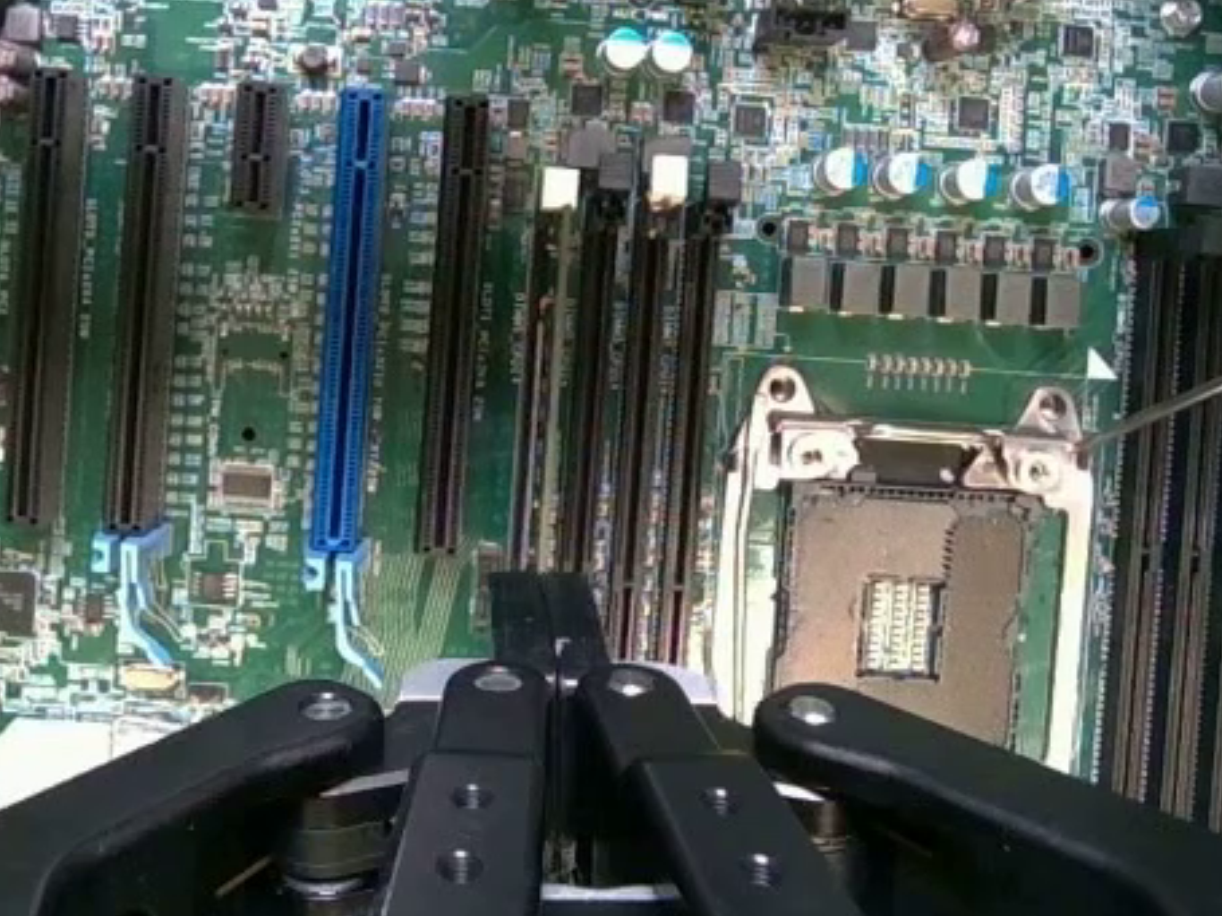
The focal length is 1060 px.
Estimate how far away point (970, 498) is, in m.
0.214
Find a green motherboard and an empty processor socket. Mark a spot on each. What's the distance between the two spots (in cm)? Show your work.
Green motherboard: pixel (248, 455), depth ≈ 21.6 cm
Empty processor socket: pixel (903, 586), depth ≈ 21.5 cm
Gap across the image ≈ 13.7 cm
Depth gap = 21.6 - 21.5 = 0.1 cm
Straight-line distance = √(gap across the image² + depth gap²) = √(13.7² + 0.1²) = 13.7 cm
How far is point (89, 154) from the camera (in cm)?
21.5
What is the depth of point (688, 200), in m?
0.212
